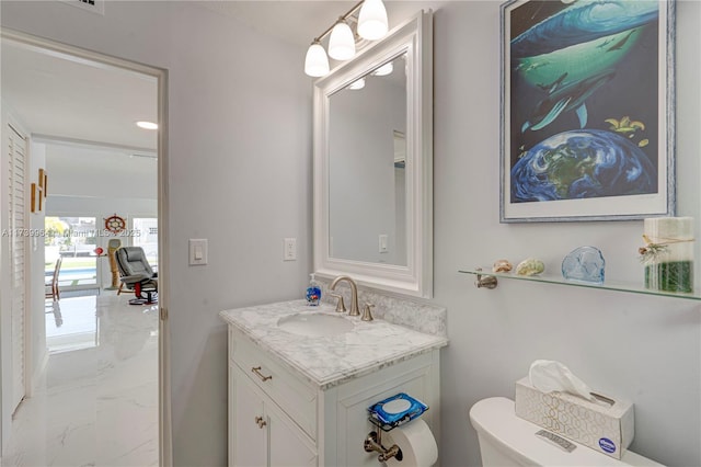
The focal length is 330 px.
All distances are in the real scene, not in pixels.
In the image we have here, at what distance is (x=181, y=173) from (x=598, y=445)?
69.1 inches

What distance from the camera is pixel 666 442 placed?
76 cm

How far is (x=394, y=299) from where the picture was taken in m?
1.41

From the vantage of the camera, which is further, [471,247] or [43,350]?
[43,350]

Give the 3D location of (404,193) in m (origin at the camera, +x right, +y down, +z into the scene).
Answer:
(0.23, -0.17, 1.36)

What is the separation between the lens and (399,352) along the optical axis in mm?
1072

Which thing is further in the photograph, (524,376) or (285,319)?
(285,319)

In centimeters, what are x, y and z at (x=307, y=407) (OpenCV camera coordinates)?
(-13, 52, 98)

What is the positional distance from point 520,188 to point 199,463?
6.15ft

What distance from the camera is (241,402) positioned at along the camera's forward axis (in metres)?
1.45

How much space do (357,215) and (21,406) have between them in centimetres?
300

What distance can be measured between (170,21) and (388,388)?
1.80 m

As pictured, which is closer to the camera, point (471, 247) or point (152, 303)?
point (471, 247)

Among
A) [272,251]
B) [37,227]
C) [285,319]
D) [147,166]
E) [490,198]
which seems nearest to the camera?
[490,198]

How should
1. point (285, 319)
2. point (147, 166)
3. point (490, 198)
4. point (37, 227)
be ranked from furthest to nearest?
point (147, 166) → point (37, 227) → point (285, 319) → point (490, 198)

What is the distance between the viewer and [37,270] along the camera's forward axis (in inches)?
114

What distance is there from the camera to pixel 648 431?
0.79 metres

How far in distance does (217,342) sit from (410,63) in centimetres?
157

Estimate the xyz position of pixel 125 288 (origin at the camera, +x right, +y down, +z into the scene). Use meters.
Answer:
(-5.04, 1.24, 7.29)

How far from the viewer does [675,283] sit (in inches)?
27.3

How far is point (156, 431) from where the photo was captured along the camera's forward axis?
2.18m

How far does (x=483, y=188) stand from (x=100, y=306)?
709cm

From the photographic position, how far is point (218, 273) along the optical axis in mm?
1640
